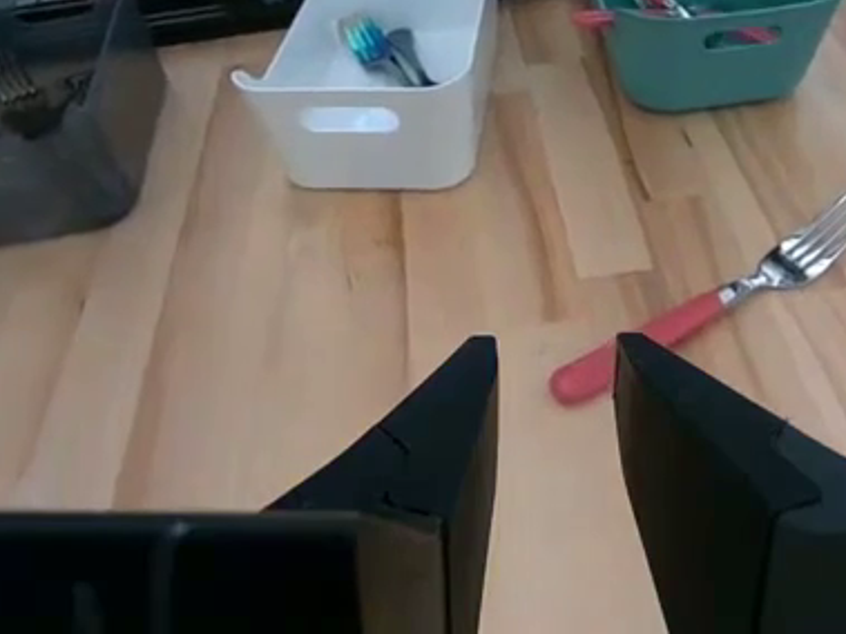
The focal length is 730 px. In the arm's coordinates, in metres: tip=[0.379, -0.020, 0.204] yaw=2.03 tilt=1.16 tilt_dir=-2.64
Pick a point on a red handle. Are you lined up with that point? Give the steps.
Red handle: at (581, 378)
Where the gripper would land, going straight down: below the picture
Gap right in the picture ≈ 0.013 m
Gap up in the picture ≈ 0.133 m
Picture right, in the arm's axes = (cos(yaw), sin(yaw)) = (cos(2.03), sin(2.03)) = (-0.443, 0.896)
Picture up, in the arm's axes = (-sin(yaw), cos(yaw)) = (-0.896, -0.443)
Move = gap right × picture right + gap up × picture up = 0.013 × (-0.443, 0.896) + 0.133 × (-0.896, -0.443) = (-0.125, -0.047) m
New position = tip + move = (0.379, -0.020) + (-0.125, -0.047) = (0.254, -0.067) m
Length of the move = √((-0.125)² + (-0.047)²) = 0.134 m
Lined up (within 0.02 m)? 0.134 ≥ 0.02, so no
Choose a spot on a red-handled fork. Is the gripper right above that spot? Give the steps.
Red-handled fork: at (804, 253)
Where the gripper would land, going straight down: below the picture
Gap right in the picture ≈ 0.139 m
Gap up in the picture ≈ 0.206 m
Picture right, in the arm's axes = (cos(yaw), sin(yaw)) = (cos(2.03), sin(2.03)) = (-0.443, 0.896)
Picture up, in the arm's axes = (-sin(yaw), cos(yaw)) = (-0.896, -0.443)
Move = gap right × picture right + gap up × picture up = 0.139 × (-0.443, 0.896) + 0.206 × (-0.896, -0.443) = (-0.246, 0.033) m
New position = tip + move = (0.379, -0.020) + (-0.246, 0.033) = (0.133, 0.013) m
Length of the move = √((-0.246)² + 0.033²) = 0.248 m
Lined up (within 0.02 m)? 0.248 ≥ 0.02, so no
